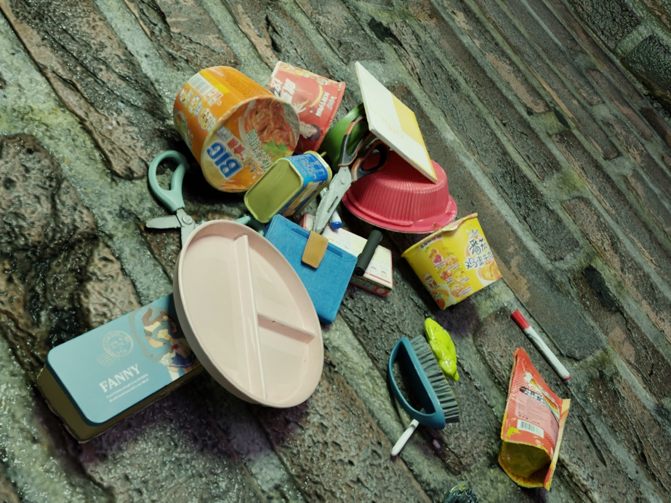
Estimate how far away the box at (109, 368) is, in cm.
67.0
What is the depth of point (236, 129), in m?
0.849
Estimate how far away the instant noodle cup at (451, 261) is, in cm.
104.8
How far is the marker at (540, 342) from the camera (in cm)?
115.5
